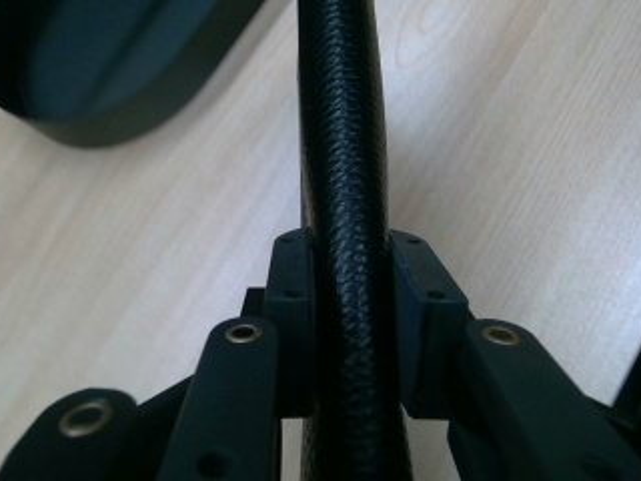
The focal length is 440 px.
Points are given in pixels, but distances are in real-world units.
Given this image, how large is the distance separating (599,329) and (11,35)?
0.361 meters

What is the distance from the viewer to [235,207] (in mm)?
216

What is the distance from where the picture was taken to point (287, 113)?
0.737 feet

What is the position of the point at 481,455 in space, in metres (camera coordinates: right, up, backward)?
(0.025, -0.033, -0.067)

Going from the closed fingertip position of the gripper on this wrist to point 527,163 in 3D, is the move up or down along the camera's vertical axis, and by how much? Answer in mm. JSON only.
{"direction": "up", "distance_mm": 41}

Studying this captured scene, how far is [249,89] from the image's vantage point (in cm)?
23.4

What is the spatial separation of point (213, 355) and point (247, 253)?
0.143 m

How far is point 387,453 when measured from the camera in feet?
0.266

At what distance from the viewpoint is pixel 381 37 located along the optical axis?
0.225 meters

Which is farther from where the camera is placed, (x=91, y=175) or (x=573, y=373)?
(x=91, y=175)

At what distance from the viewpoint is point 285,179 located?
214 millimetres

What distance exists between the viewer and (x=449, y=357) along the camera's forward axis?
0.079 m

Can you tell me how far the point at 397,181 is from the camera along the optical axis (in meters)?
0.201

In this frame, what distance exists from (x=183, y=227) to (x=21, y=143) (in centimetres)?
13.4

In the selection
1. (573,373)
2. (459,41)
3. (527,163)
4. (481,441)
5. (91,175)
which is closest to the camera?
(481,441)

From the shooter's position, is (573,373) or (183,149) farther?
(183,149)

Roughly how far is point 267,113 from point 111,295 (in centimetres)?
12.4

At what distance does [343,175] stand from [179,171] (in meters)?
0.155

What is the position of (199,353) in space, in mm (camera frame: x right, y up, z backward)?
(-56, -52, -199)

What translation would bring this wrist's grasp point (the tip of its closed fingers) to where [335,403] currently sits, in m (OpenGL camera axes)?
(-0.003, -0.024, 0.029)

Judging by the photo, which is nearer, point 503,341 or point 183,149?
point 503,341

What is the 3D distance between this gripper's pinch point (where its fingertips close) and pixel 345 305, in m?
0.024

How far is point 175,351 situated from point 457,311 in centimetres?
16.0

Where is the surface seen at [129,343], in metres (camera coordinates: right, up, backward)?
(-0.093, -0.050, -0.208)

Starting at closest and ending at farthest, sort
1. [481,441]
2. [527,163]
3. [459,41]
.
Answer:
[481,441]
[527,163]
[459,41]

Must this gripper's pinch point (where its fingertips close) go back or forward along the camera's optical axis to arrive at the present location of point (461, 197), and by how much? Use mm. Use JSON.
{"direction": "forward", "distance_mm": 78}

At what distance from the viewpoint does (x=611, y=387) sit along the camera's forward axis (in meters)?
0.160
